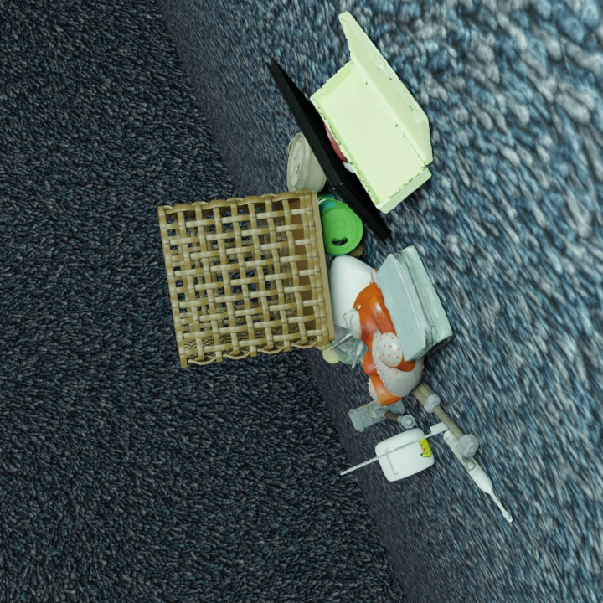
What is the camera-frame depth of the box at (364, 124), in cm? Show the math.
Opposite edges: (345, 11), (387, 212)
Physical span across the line of sight ≈ 21.5 cm
Apparent span = √((387 - 345)² + (212 - 11)²) = 205 px
Focal length ≈ 770 px
Depth = focal length × physical span / apparent span = 770 × 21.5 / 205 = 80.8 cm
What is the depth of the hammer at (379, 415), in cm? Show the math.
Opposite edges: (350, 419), (412, 415)
Physical span across the line of sight ≈ 10.8 cm
Apparent span = √((412 - 350)² + (419 - 415)²) = 62 px
Depth = focal length × physical span / apparent span = 770 × 10.8 / 62 = 134.1 cm
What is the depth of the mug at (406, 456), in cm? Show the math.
Opposite edges: (379, 464), (429, 444)
Physical span across the line of sight ≈ 9.6 cm
Apparent span = √((429 - 379)² + (464 - 444)²) = 54 px
Depth = focal length × physical span / apparent span = 770 × 9.6 / 54 = 136.9 cm
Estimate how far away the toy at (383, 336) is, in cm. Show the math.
Opposite edges: (353, 302), (407, 394)
Physical span across the line of sight ≈ 15.4 cm
Apparent span = √((407 - 353)² + (394 - 302)²) = 107 px
Depth = focal length × physical span / apparent span = 770 × 15.4 / 107 = 110.8 cm
